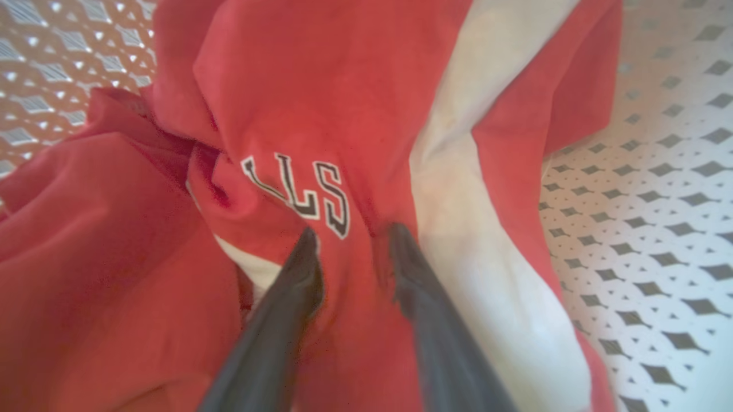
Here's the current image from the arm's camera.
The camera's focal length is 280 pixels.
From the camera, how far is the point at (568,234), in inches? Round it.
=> 5 in
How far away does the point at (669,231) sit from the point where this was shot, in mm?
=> 103 mm
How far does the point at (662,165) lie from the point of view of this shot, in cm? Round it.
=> 11 cm
